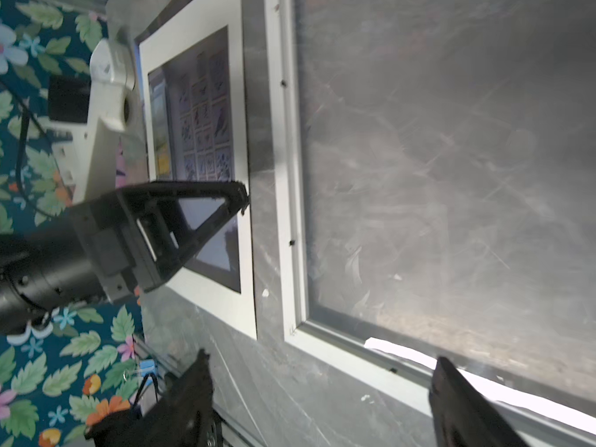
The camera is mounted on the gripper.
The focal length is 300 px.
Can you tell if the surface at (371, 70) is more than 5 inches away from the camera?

yes

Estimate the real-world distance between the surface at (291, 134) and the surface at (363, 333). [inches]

6.9 inches

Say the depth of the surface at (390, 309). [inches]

9.2 inches

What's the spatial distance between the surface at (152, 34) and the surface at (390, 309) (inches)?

21.5 inches

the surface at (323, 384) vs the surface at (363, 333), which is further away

the surface at (323, 384)

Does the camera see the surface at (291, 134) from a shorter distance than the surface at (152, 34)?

yes

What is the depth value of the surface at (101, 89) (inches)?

8.5 inches

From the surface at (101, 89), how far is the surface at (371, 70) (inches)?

7.7 inches

